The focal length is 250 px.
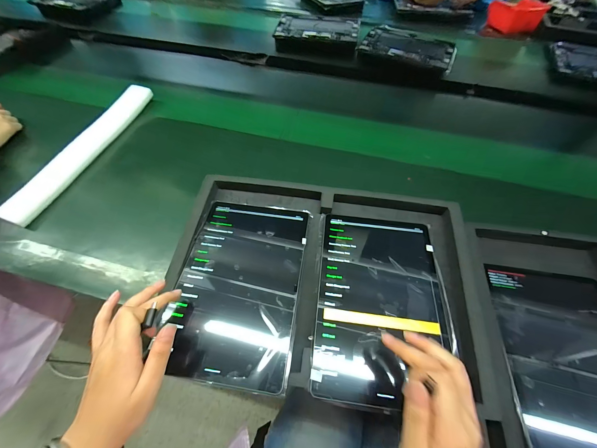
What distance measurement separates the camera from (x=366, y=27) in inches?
30.57

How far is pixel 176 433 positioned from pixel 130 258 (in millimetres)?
815

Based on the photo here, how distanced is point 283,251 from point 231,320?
0.387 ft

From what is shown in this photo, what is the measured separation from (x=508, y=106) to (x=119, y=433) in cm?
111.3

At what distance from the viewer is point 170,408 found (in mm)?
898

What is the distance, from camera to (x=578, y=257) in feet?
1.277

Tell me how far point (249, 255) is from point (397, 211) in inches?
10.20

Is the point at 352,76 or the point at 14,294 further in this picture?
the point at 352,76

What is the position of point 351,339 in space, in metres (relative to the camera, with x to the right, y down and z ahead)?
(0.065, 0.143, 0.310)

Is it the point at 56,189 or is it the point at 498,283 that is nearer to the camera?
the point at 498,283

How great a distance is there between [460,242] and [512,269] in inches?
3.60

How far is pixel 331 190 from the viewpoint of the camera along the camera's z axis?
43.3cm

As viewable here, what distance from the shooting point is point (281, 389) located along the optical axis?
281 millimetres

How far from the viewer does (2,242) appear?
0.420m

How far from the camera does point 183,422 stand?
87.8 cm

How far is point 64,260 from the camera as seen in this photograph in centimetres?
40.8

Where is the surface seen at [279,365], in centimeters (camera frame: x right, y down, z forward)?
(-2.2, 16.5, 29.4)

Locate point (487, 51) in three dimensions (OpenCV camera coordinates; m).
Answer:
(0.623, -0.569, 0.830)

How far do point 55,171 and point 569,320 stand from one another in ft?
2.946

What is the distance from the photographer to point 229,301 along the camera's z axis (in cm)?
33.6

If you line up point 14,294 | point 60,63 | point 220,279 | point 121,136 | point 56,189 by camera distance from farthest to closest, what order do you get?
point 60,63 > point 14,294 > point 121,136 > point 56,189 > point 220,279

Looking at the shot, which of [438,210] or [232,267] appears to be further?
[438,210]

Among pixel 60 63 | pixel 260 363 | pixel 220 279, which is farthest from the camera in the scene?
pixel 60 63
